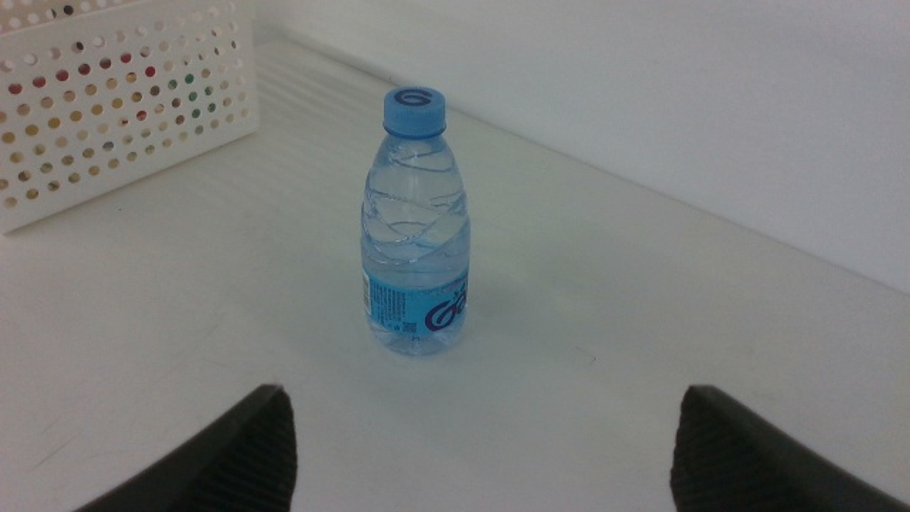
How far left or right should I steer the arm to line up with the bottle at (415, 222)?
2.8 cm to the left.
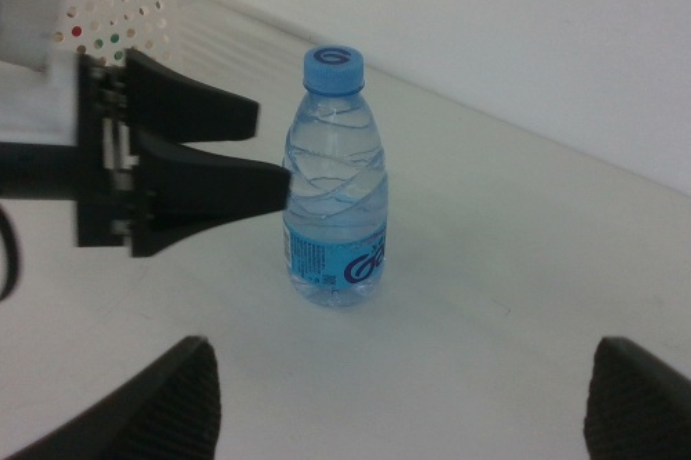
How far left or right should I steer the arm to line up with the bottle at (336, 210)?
2.9 cm to the left.
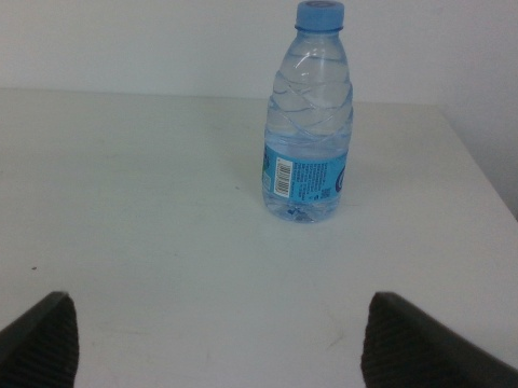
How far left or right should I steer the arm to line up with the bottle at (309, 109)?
6.9 cm to the right.
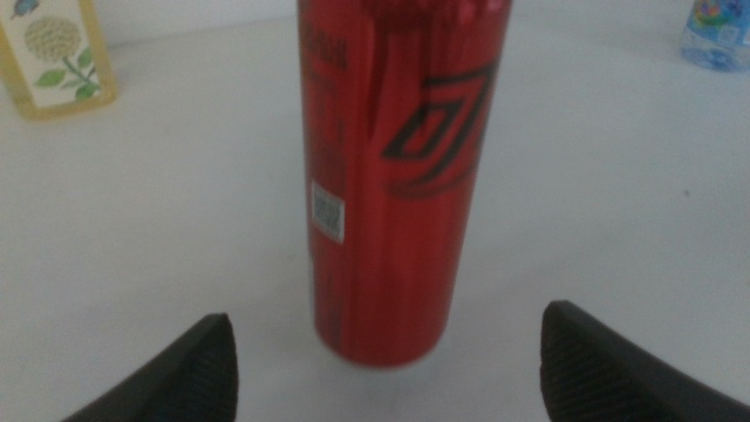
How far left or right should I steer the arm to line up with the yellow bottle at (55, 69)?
19.8 cm to the left.
